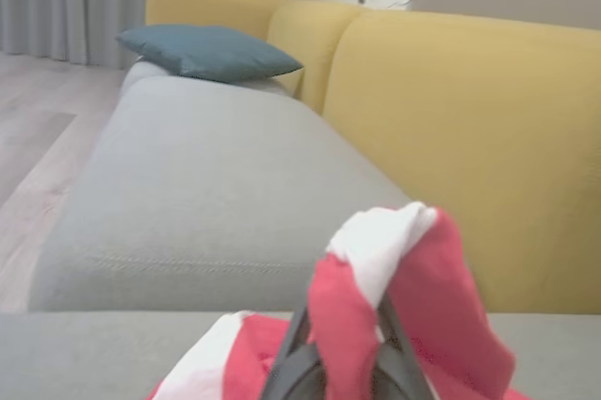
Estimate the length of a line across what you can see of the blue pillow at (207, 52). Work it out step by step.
Real size ≈ 65.0 cm
Edge pixels: (116, 38), (302, 67)
Size in pixels = sqrt((302 - 116)^2 + (67 - 38)^2) = 188 px
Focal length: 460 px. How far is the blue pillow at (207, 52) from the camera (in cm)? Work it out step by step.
Depth = focal length * real size / size in pixels = 460 * 65.0 / 188 = 159.0 cm
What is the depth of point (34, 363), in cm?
28.3
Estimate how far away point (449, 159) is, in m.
0.810
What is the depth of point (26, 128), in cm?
173.2
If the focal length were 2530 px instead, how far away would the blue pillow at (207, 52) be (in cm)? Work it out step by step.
Depth = focal length * real size / size in pixels = 2530 * 65.0 / 188 = 874.7 cm
